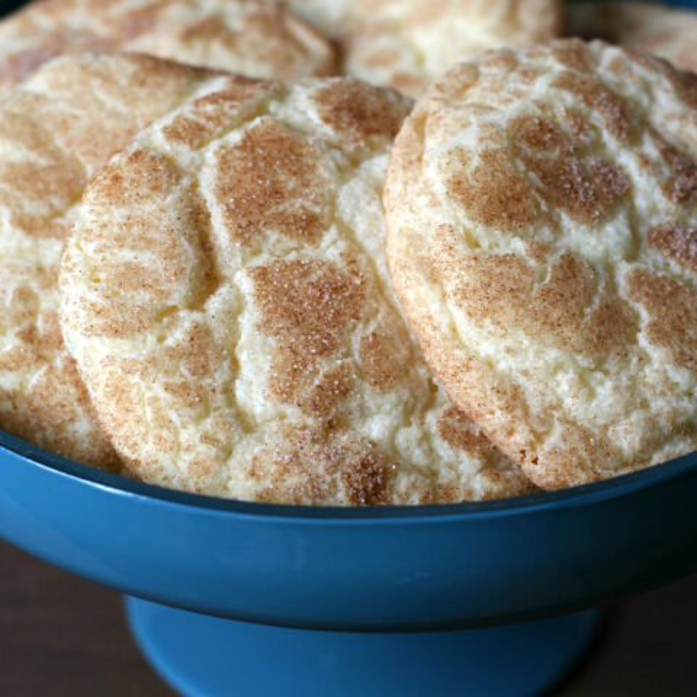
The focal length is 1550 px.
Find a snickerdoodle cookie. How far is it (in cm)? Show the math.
Location: (262, 310)
Endpoints: (166, 118), (362, 501)
Apparent size = sqrt((362 - 166)^2 + (501 - 118)^2) = 430 px
Actual size ≈ 7.3 cm
Distance from the camera = focal length * actual size / apparent size = 1550 * 7.3 / 430 = 26.3 cm
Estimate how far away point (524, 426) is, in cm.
25.3
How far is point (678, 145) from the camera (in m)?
0.28
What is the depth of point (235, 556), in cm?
23.6
